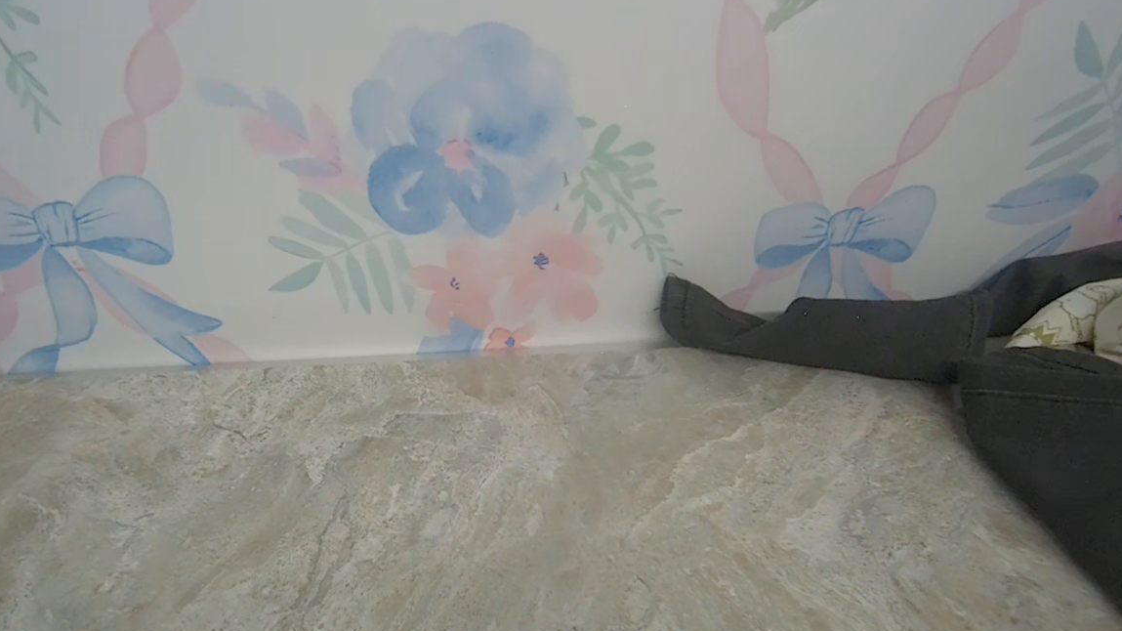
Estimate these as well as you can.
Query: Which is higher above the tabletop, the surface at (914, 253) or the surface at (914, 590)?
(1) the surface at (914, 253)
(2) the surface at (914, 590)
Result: 1
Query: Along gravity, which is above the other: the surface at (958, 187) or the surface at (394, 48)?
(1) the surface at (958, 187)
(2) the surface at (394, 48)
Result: 2
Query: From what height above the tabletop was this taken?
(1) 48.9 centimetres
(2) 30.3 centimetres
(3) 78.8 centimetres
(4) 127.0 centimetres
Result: 2
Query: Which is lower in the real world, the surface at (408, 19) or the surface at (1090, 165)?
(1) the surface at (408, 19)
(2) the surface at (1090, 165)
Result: 2
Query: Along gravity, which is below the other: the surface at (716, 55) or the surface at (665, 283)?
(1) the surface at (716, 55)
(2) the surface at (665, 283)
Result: 2
